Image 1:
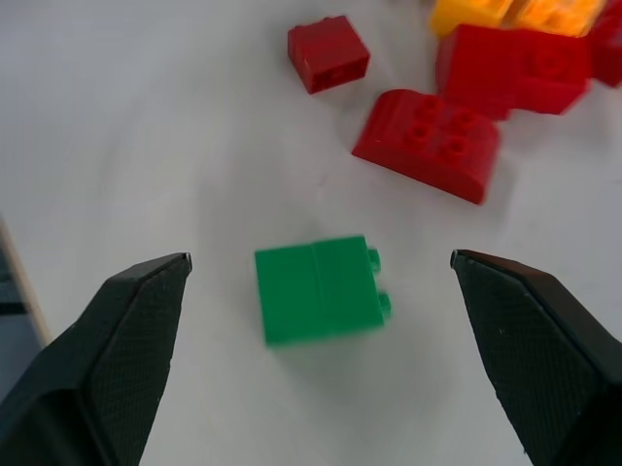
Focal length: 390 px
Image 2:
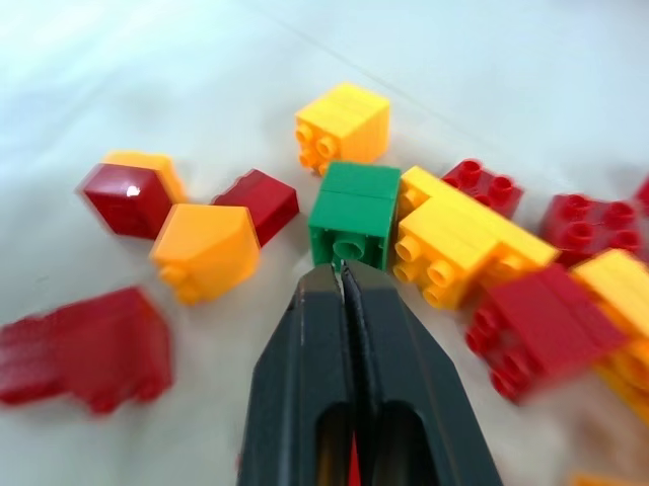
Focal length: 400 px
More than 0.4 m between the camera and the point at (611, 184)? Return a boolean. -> false
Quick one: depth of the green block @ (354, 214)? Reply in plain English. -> I'd say 0.147 m.
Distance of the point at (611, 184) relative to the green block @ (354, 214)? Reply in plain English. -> Roughly 0.136 m.
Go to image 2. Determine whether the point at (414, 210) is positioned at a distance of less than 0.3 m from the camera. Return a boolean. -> true
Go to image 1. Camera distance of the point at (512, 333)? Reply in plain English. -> Somewhere near 0.075 m.
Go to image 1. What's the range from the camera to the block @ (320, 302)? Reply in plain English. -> 0.121 m or so.
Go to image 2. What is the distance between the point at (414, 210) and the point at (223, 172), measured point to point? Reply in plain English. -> 0.104 m
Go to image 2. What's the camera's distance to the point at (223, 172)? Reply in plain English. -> Maybe 0.210 m.
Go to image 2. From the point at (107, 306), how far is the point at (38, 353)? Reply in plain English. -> roughly 0.025 m
